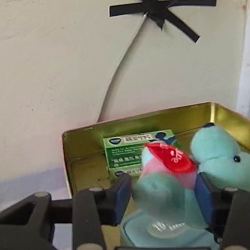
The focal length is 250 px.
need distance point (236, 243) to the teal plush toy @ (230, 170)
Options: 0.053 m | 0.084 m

0.084 m

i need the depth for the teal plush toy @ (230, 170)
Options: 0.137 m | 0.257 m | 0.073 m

0.137 m

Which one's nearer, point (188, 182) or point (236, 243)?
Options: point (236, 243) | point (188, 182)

point (236, 243)

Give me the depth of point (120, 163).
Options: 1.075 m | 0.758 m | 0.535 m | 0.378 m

0.378 m

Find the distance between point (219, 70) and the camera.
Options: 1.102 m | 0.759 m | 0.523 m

0.523 m

